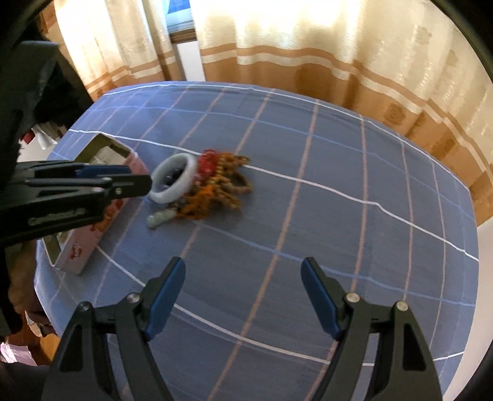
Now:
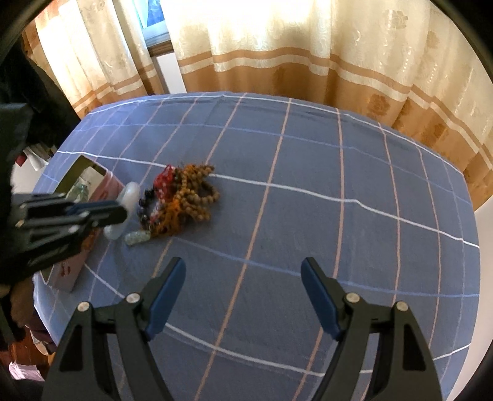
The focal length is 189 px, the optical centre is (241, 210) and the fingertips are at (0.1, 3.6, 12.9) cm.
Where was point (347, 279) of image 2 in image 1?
[367, 275]
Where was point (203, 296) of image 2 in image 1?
[231, 286]
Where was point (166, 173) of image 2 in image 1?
[201, 158]
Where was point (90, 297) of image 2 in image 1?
[101, 283]
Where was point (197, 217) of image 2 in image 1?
[229, 205]
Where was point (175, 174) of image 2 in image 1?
[209, 160]
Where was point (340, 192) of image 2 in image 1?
[362, 194]
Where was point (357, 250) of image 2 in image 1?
[376, 250]
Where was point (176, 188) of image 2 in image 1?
[210, 174]
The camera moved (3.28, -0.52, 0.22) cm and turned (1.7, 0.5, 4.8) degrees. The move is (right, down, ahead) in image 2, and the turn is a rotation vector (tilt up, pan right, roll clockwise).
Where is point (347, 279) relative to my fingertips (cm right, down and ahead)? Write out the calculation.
Same point in image 1: (367, 275)
Lens distortion: too large to triangulate
Depth by eye ≈ 15.6 cm
Right of the camera ≈ 10.5 cm
Down from the camera ≈ 6.8 cm
From the fingertips = (right, down, depth) − fingertips = (10.5, 6.8, 15.6) − (0.1, 3.6, 12.9) = (10.4, 3.2, 2.7) cm
Between the fingers? no
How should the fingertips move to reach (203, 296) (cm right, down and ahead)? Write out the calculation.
Same point in image 1: (231, 286)
Lens distortion: too large to triangulate
Depth by eye ≈ 16.8 cm
Right of the camera ≈ -3.7 cm
Down from the camera ≈ 8.4 cm
From the fingertips = (right, down, depth) − fingertips = (-3.7, 8.4, 16.8) − (0.1, 3.6, 12.9) = (-3.8, 4.8, 3.9) cm
Between the fingers? no
